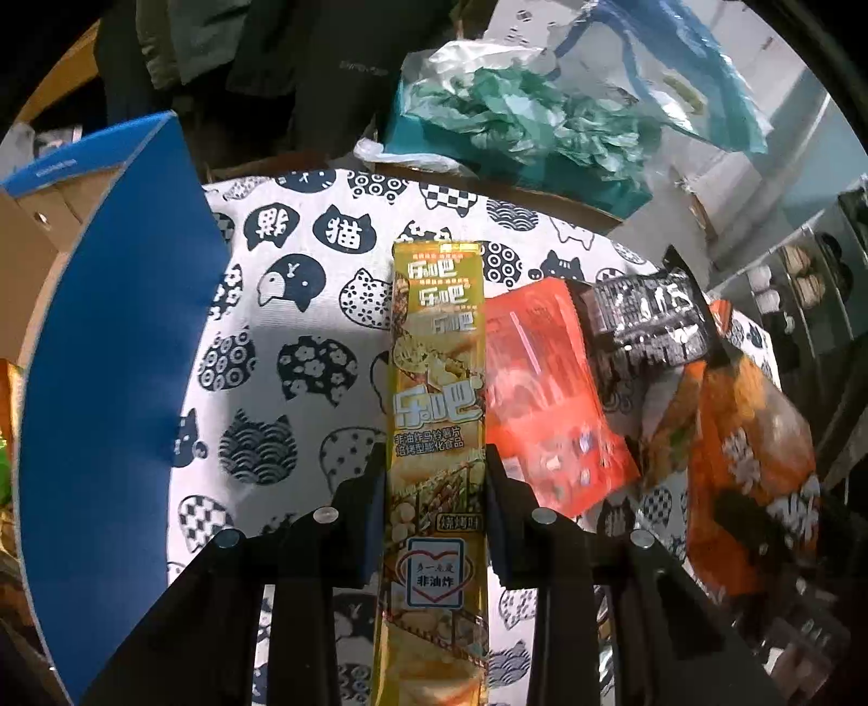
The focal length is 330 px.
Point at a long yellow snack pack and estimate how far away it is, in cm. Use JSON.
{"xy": [432, 628], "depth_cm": 8.1}
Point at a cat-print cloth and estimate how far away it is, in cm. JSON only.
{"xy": [287, 395], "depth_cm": 15.0}
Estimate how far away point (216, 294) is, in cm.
16.4
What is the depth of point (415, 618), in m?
0.082
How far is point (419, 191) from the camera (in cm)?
20.0
